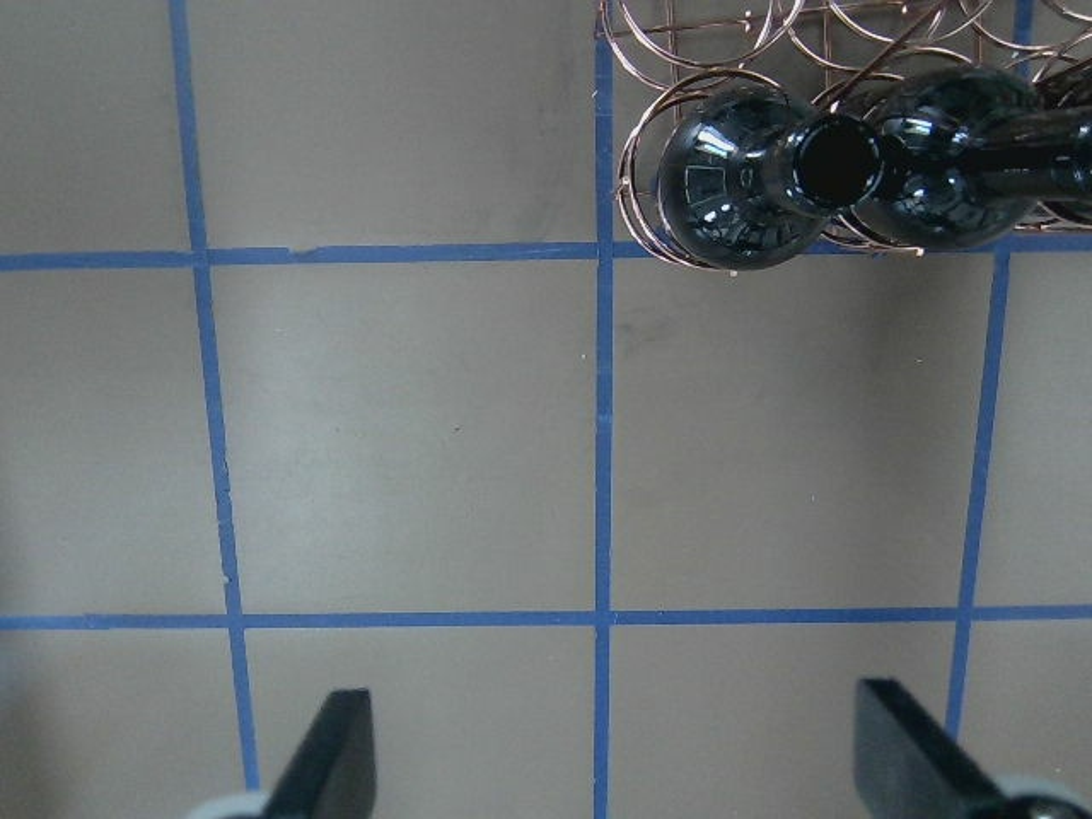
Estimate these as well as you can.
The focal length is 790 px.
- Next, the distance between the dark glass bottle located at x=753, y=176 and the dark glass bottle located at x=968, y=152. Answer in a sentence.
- The distance is about 79 millimeters.
